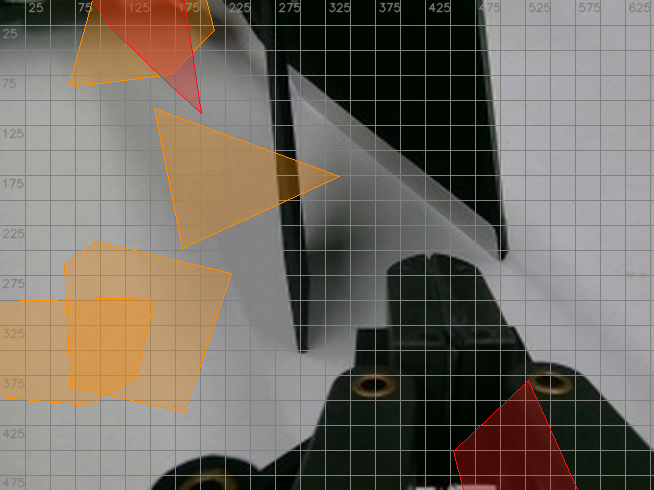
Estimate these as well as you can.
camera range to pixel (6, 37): 389mm.
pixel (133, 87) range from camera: 329mm.
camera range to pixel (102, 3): 401mm.
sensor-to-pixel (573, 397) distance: 64mm.
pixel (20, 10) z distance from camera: 412mm.
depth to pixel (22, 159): 304mm.
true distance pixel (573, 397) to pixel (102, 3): 434mm.
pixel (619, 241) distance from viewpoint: 213mm.
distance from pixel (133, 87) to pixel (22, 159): 73mm.
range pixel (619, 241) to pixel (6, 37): 413mm.
